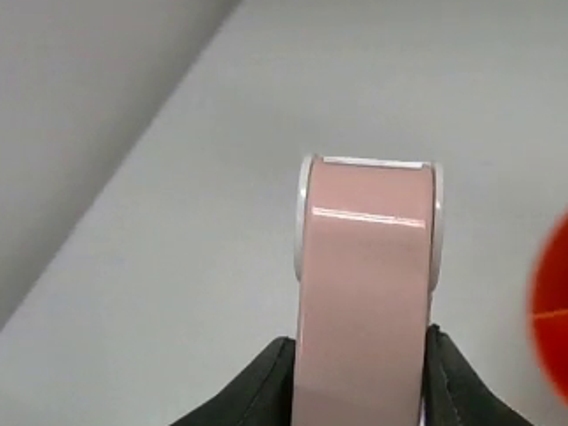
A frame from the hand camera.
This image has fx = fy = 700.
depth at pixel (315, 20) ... 0.704 m.
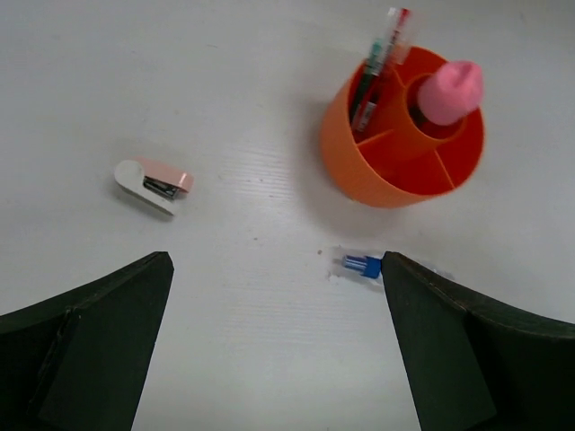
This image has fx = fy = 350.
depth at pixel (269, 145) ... 0.380 m.
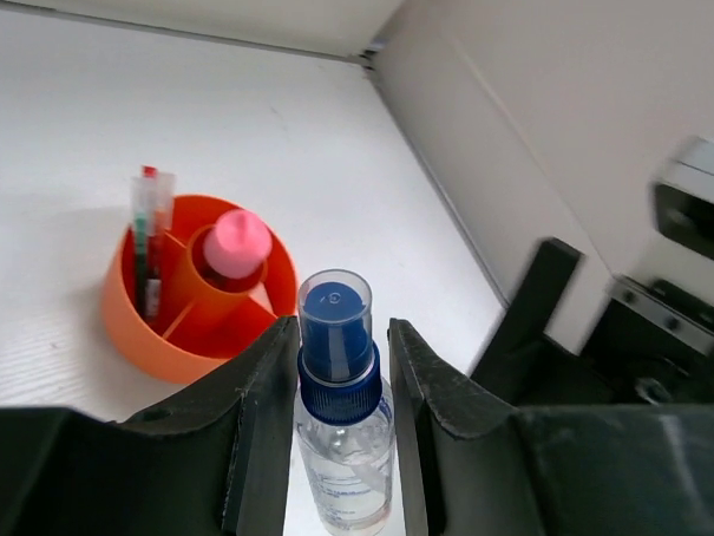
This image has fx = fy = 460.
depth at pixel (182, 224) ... 0.409 m.
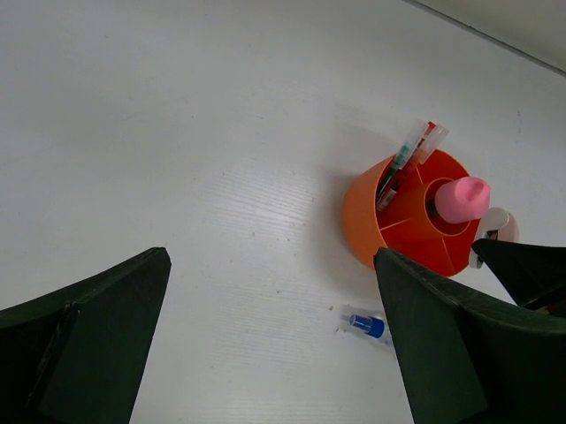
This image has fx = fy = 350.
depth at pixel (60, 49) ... 0.371 m.
